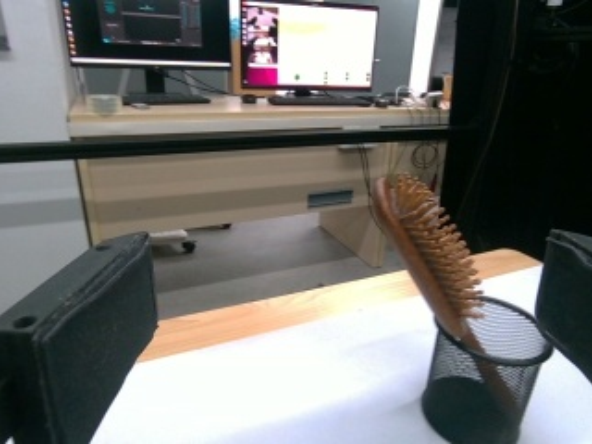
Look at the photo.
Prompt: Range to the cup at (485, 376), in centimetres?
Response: 29.6 centimetres

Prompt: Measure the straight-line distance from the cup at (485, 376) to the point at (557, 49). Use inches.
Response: 56.2 inches

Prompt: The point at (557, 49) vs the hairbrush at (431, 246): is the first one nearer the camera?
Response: no

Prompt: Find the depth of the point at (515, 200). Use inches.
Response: 60.6 inches

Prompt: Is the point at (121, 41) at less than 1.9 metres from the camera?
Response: yes

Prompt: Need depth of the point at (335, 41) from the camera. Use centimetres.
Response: 175.9 centimetres

